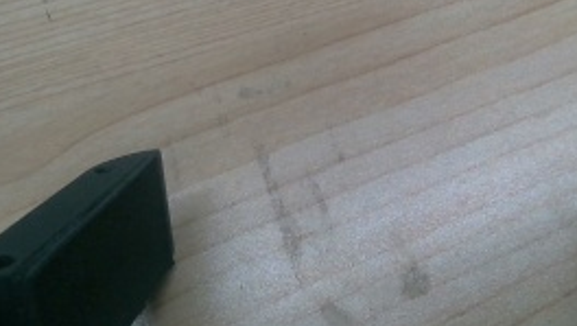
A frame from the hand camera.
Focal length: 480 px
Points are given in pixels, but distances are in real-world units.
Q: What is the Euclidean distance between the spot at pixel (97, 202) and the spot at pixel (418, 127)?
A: 71 millimeters.
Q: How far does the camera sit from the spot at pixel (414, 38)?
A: 119 millimeters.
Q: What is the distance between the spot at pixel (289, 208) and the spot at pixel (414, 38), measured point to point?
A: 55 millimeters.
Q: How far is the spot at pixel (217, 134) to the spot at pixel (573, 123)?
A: 85 millimeters.
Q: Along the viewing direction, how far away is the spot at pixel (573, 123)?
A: 105 millimeters.
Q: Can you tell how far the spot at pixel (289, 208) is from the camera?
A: 107 millimeters.
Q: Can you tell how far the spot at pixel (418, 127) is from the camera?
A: 110 millimeters.
